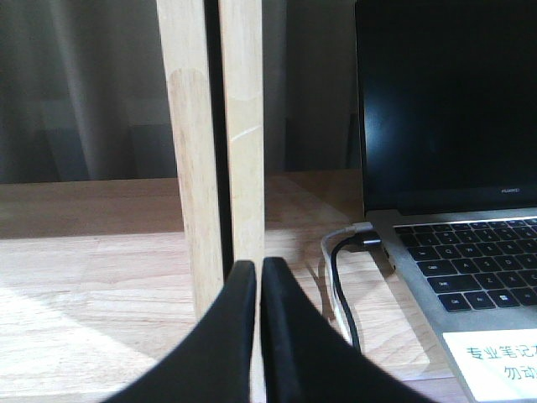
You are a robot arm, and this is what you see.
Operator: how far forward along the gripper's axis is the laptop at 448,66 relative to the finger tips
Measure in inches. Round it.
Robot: Approximately 13 in.
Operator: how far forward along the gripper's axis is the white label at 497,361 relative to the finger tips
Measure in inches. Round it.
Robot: Approximately 4 in.
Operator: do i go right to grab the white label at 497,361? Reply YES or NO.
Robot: YES.
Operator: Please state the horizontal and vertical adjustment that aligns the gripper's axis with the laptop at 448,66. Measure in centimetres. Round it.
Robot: 19 cm to the right, 3 cm up.
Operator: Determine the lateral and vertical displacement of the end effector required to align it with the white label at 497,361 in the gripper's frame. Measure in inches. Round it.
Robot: 6 in to the right, 5 in down.
